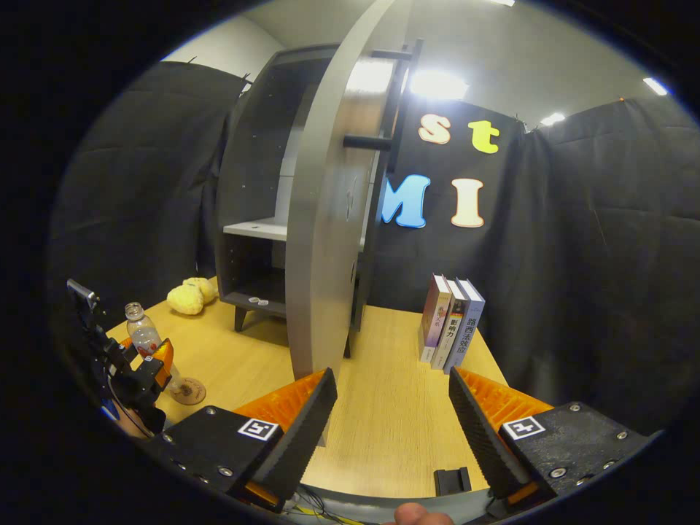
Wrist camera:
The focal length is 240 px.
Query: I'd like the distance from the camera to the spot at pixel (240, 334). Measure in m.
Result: 0.557
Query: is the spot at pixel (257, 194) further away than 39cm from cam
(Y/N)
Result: Y
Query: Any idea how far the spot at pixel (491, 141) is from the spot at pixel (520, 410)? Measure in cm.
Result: 138.8
